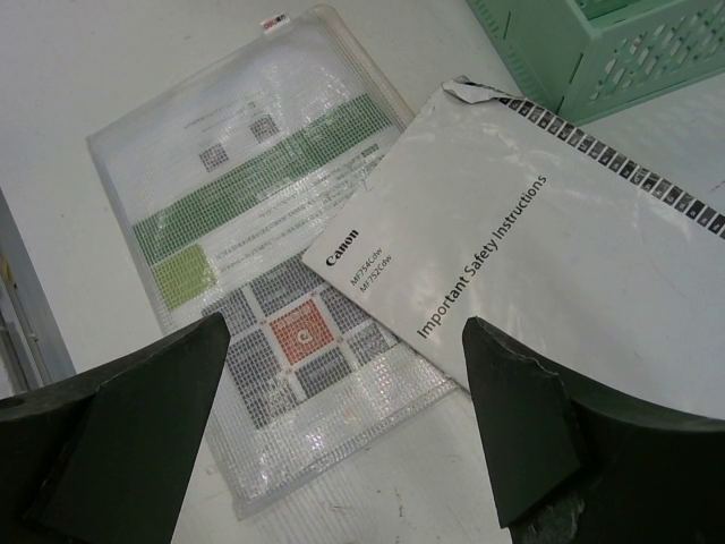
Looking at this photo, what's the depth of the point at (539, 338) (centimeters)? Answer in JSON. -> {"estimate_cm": 26.9}
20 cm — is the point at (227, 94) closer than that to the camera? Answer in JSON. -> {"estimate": false}
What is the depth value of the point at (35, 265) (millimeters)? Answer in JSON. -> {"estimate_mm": 342}
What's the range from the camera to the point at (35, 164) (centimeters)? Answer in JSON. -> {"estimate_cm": 37.3}
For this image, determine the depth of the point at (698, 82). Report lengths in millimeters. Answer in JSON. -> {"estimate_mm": 320}
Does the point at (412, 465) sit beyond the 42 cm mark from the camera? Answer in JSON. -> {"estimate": false}
